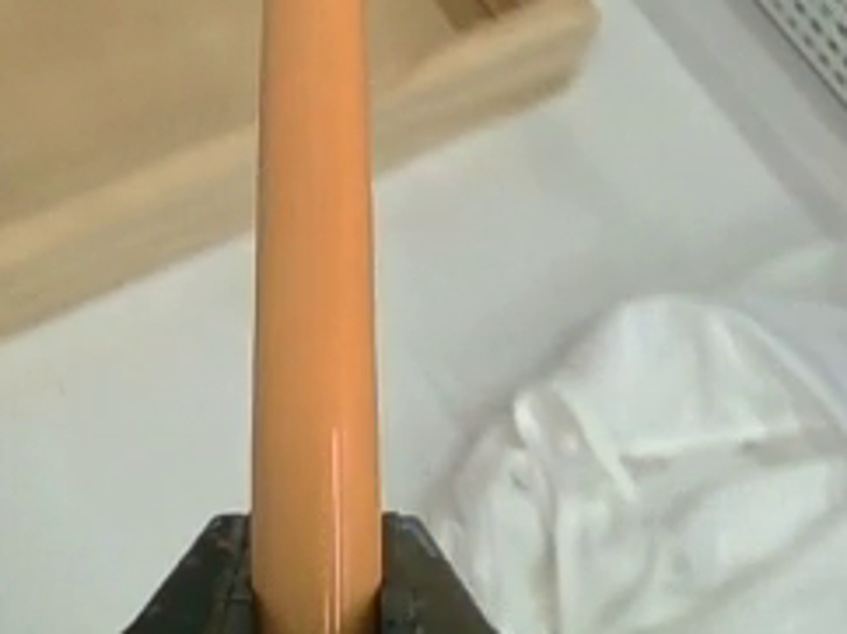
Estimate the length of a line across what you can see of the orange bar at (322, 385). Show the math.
Actual size ≈ 1.1 cm
Opposite edges: (257, 385), (376, 385)
Size in pixels = 376 - 257 = 119 px
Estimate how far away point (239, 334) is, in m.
0.53
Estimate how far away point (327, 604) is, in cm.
11.5
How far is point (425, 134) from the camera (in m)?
0.56
